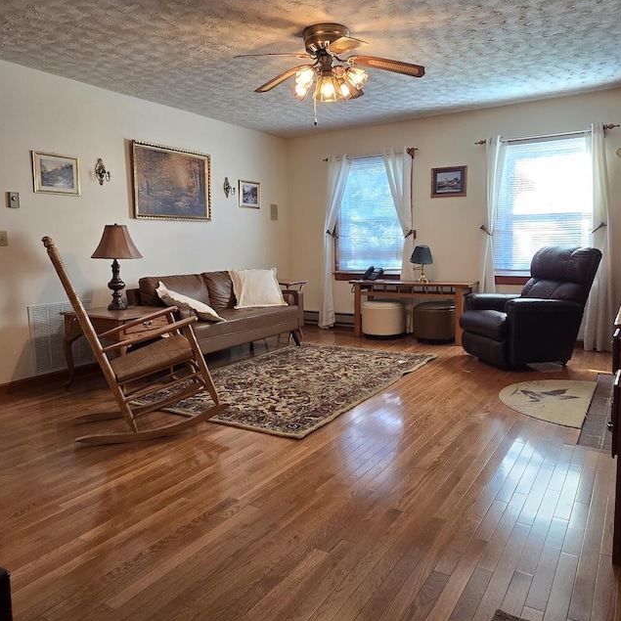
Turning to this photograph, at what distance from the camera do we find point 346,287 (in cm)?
657

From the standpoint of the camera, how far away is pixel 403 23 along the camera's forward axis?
326 centimetres

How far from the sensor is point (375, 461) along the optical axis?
8.61ft

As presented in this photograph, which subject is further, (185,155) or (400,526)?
(185,155)

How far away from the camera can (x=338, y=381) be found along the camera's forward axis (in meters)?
4.02

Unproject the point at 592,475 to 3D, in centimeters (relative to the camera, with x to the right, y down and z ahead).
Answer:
(127, 75, 241)

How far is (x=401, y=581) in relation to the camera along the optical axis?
5.52 feet

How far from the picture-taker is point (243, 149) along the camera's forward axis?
611 centimetres

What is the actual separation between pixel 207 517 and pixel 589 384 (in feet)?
9.93

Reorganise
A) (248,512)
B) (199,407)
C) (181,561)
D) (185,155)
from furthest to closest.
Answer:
(185,155)
(199,407)
(248,512)
(181,561)

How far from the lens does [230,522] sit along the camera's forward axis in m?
2.06

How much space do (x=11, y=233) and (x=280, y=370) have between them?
2281 mm

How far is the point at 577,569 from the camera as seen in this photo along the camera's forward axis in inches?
67.5

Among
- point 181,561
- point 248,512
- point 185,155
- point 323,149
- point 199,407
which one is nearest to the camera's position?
point 181,561

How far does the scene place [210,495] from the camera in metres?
2.29

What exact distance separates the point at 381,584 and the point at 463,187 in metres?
4.82

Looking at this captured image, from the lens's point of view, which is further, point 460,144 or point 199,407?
point 460,144

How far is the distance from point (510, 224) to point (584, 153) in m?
0.92

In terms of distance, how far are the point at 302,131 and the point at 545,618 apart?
5.83 meters

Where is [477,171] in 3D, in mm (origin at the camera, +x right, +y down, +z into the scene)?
(1771, -1471, 5629)

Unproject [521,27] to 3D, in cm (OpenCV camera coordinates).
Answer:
(134, -179, 337)

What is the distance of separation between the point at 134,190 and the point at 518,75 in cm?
345
